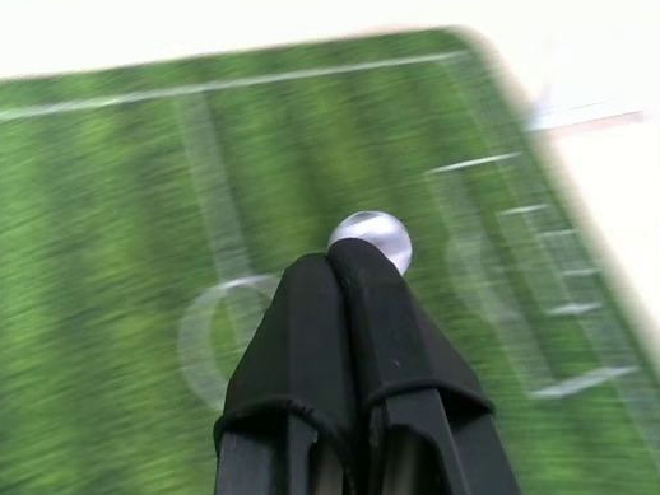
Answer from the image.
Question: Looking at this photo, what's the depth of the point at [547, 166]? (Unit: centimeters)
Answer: Approximately 17.8 centimeters

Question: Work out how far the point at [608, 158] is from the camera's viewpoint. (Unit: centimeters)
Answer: Approximately 18.5 centimeters

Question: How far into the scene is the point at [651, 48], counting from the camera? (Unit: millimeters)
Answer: Approximately 213 millimeters

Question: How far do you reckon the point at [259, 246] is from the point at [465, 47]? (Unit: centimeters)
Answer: Approximately 11.8 centimeters

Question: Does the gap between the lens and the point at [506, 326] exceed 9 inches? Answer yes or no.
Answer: No

